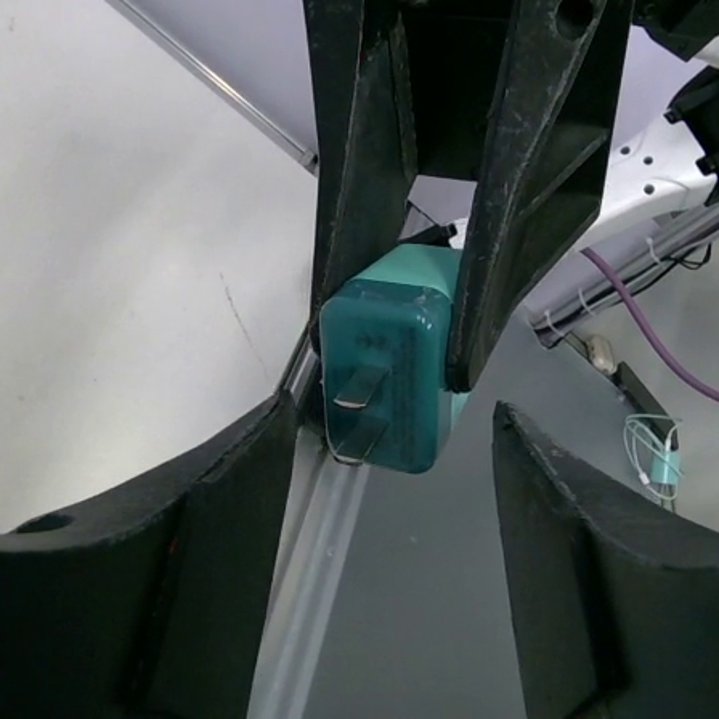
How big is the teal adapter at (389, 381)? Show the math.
Physical size ≈ 4.7 cm
Opposite edges: (389, 254), (389, 467)
Apparent size = 467 - 254 = 213 px
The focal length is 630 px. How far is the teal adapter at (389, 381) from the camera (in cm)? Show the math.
Distance = focal length × physical size / apparent size = 630 × 4.7 / 213 = 13.9 cm
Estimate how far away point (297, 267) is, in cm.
59.7
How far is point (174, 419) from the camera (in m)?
0.428
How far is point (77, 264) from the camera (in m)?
0.439
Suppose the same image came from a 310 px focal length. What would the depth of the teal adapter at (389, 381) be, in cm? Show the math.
Distance = focal length × physical size / apparent size = 310 × 4.7 / 213 = 6.8 cm
